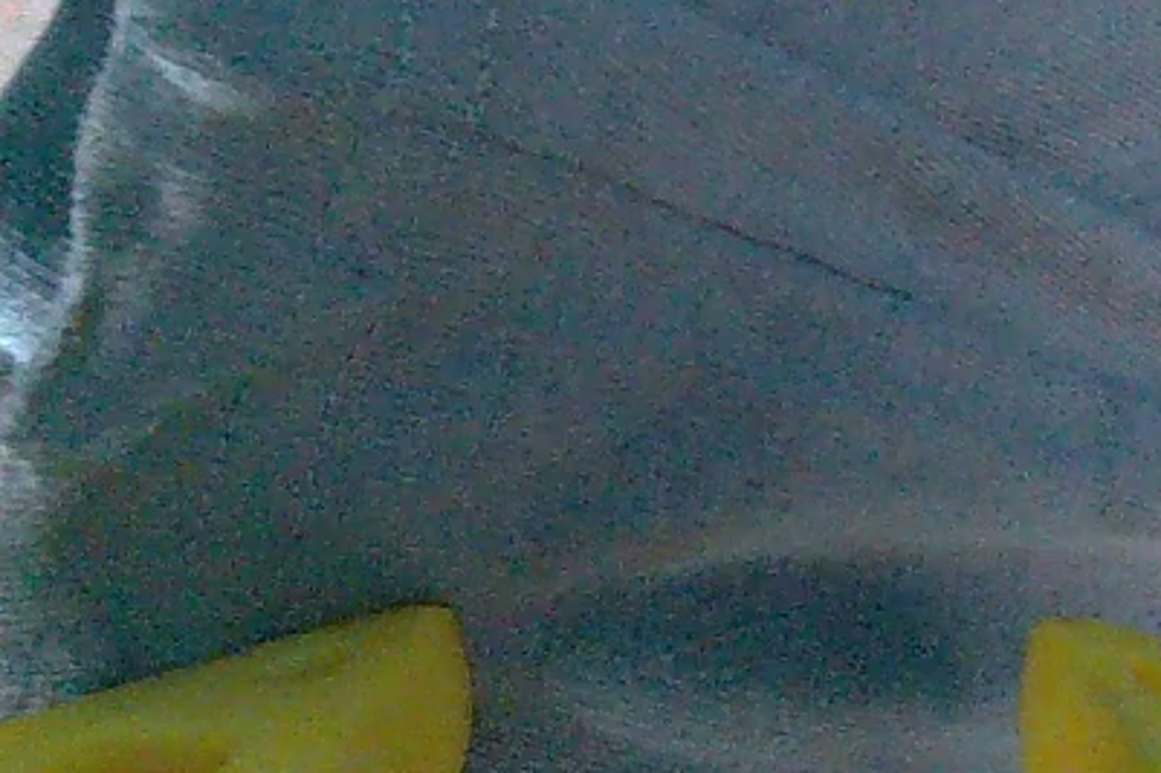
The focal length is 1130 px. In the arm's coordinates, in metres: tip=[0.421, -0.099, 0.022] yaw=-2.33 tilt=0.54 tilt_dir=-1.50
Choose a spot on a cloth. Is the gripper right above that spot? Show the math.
Cloth: at (760, 134)
Where the gripper would land: (709, 648)
Error right in the image ≈ 0.004 m
Error up in the image ≈ 0.045 m
Image right, in the arm's axes = (cos(yaw), sin(yaw)) = (cos(-2.33), sin(-2.33)) = (-0.688, -0.725)
Image up, in the arm's axes = (-sin(yaw), cos(yaw)) = (0.725, -0.688)
Move = error right * image right + error up * image up = 0.004 * (-0.688, -0.725) + 0.045 * (0.725, -0.688) = (0.030, -0.034) m
Target = tip + move = (0.421, -0.099) + (0.030, -0.034) = (0.451, -0.133) m
Distance to move = sqrt(0.030^2 + (-0.034)^2) = 0.045 m
Lined up (within 0.02 m)? 0.045 >= 0.02, so no
